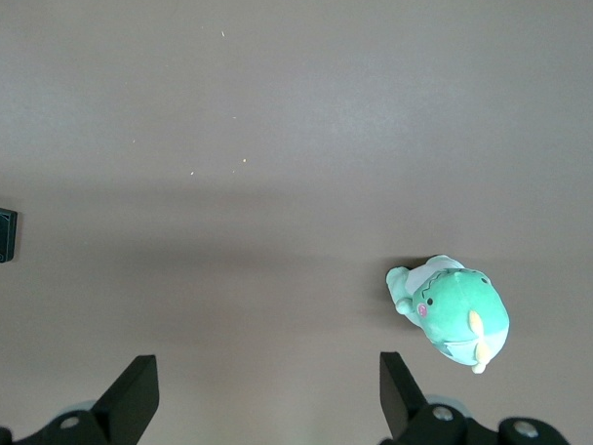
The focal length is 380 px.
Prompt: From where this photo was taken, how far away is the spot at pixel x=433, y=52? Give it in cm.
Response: 53.1

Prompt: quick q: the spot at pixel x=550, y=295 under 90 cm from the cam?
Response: yes

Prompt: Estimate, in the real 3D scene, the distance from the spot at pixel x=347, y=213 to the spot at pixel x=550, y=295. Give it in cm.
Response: 35.4

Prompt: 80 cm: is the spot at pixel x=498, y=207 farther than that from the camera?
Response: no

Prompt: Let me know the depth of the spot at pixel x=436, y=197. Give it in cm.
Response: 57.2

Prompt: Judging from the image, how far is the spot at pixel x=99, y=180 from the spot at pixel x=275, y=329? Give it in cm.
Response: 36.1

